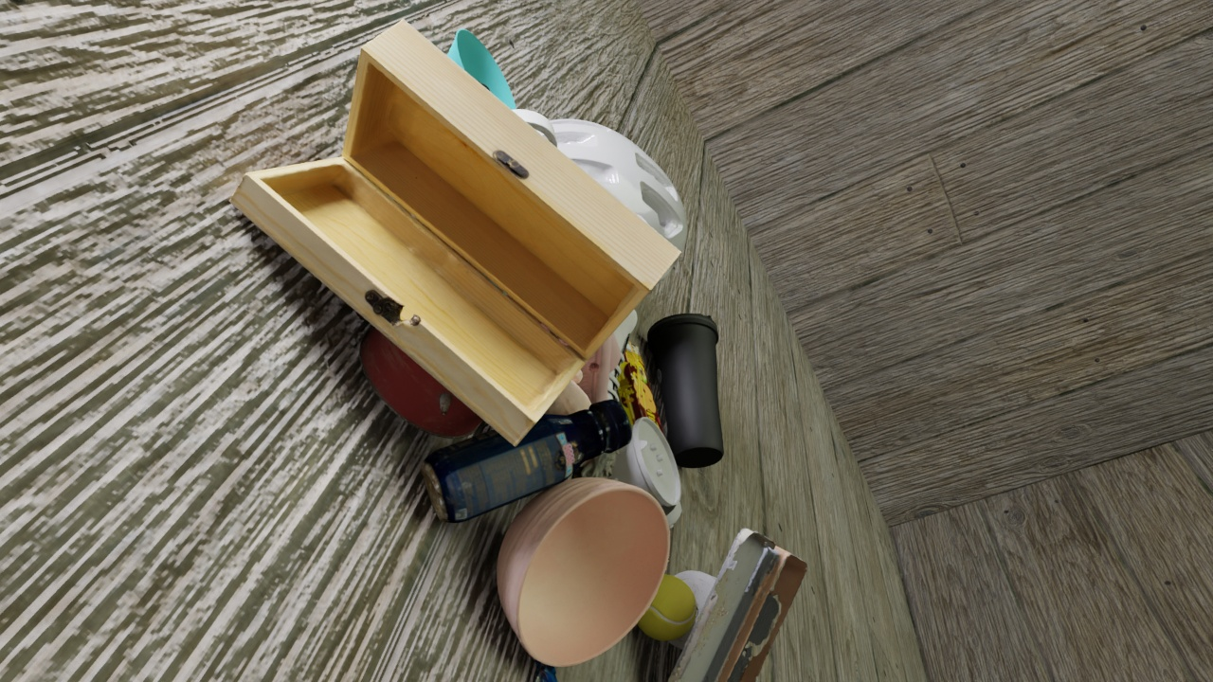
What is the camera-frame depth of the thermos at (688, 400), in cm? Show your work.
Edge pixels: (680, 313), (687, 468)
Real size across the line of sight ≈ 22.4 cm
Size in the image = √((687 − 680)² + (468 − 313)²) = 155 px
Focal length ≈ 870 px
Distance from the camera = focal length × real size ÷ size in the image = 870 × 22.4 ÷ 155 = 125.7 cm
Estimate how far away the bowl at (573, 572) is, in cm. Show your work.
Edge pixels: (580, 477), (580, 664)
Real size across the line of sight ≈ 14.9 cm
Size in the image = 664 − 477 = 187 px
Distance from the camera = focal length × real size ÷ size in the image = 870 × 14.9 ÷ 187 = 69.3 cm
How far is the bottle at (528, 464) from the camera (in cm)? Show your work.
Edge pixels: (427, 492), (630, 425)
Real size across the line of sight ≈ 16.2 cm
Size in the image = √((630 − 427)² + (492 − 425)²) = 214 px
Distance from the camera = focal length × real size ÷ size in the image = 870 × 16.2 ÷ 214 = 65.9 cm
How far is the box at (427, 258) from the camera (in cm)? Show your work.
Edge pixels: (361, 48), (649, 293)
Real size across the line of sight ≈ 26.9 cm
Size in the image = √((649 − 361)² + (293 − 48)²) = 378 px
Distance from the camera = focal length × real size ÷ size in the image = 870 × 26.9 ÷ 378 = 61.9 cm
